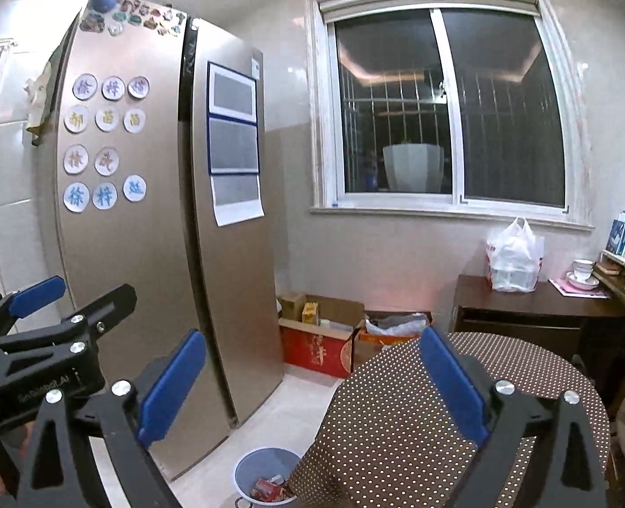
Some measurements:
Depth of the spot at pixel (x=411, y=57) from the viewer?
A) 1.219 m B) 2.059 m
A
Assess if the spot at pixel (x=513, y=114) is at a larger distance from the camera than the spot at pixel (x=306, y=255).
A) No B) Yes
A
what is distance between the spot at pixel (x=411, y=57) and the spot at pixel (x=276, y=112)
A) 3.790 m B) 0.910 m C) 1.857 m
B
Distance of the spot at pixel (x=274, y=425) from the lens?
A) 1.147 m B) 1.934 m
A
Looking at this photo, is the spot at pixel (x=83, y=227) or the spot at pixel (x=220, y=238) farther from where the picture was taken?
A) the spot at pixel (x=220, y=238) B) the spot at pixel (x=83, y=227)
A
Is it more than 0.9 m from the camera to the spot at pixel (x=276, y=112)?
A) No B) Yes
B
